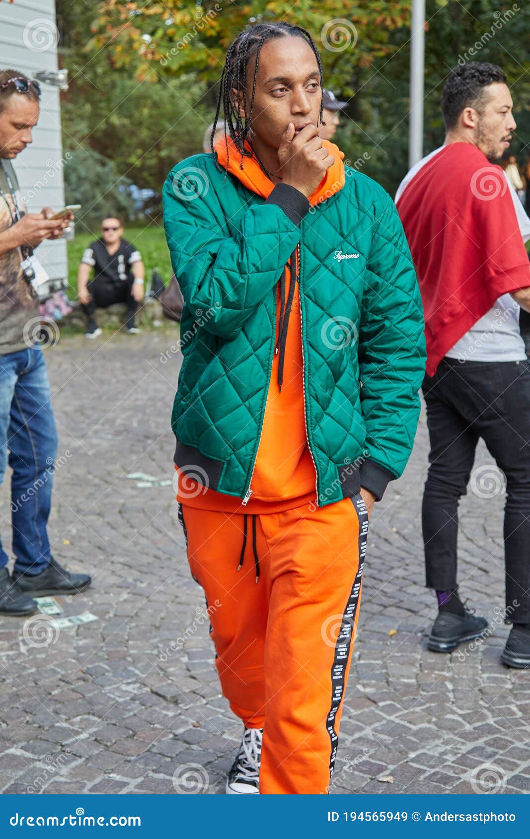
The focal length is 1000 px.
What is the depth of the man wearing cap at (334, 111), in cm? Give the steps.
Edges: (332, 91), (329, 141)
Actual size ≈ 27.4 cm
Size in the image = sqrt((332 - 329)^2 + (141 - 91)^2) = 50 px
Distance = focal length * actual size / size in the image = 1000 * 27.4 / 50 = 548.0 cm
